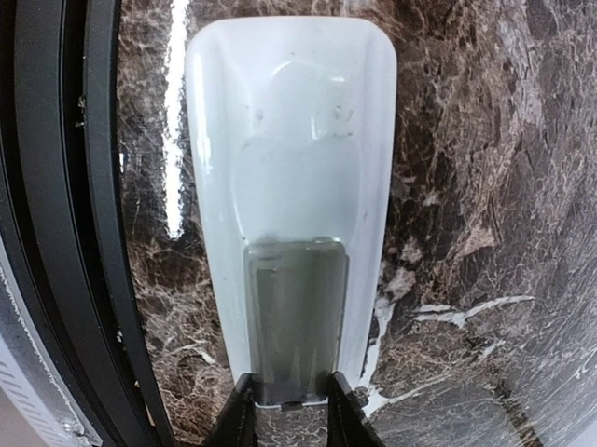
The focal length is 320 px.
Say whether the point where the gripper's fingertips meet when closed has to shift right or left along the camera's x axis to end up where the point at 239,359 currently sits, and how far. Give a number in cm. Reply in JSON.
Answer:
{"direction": "left", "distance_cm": 1.7}

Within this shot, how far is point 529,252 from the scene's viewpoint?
0.366 ft

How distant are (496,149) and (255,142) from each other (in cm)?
8.1

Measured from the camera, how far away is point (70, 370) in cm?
12.5

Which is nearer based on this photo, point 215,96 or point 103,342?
point 215,96

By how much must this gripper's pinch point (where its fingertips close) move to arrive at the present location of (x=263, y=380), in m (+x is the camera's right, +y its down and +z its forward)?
(-0.008, -0.006, -0.007)

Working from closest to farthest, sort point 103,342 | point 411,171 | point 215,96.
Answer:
point 215,96 < point 411,171 < point 103,342

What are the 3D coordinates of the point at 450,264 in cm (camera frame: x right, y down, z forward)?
(6.0, 1.5, 10.9)

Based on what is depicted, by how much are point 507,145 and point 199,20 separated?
0.103m

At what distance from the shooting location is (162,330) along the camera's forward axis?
0.114 m

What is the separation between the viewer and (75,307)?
10.7cm

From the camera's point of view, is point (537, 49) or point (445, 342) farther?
point (445, 342)

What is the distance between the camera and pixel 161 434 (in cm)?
15.7

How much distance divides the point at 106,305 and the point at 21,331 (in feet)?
0.194

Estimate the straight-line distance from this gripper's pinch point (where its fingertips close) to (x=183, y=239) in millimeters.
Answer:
58

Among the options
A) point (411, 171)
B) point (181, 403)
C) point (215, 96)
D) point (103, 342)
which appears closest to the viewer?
point (215, 96)

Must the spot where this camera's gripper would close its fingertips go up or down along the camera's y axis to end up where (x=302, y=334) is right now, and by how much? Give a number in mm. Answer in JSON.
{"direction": "up", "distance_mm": 23}

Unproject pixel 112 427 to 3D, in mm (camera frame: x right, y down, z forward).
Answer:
(-114, 131, 155)

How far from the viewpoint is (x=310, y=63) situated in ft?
0.191

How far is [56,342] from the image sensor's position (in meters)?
0.116

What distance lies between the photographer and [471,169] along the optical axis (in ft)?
0.303

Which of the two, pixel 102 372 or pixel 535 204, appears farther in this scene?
pixel 102 372

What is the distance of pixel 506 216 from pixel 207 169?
0.106 meters

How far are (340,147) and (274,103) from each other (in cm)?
1.7

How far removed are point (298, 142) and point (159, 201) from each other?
0.164 ft

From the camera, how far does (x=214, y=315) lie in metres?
0.112

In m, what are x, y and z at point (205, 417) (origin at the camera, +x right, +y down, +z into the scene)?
(-0.045, 0.104, 0.146)
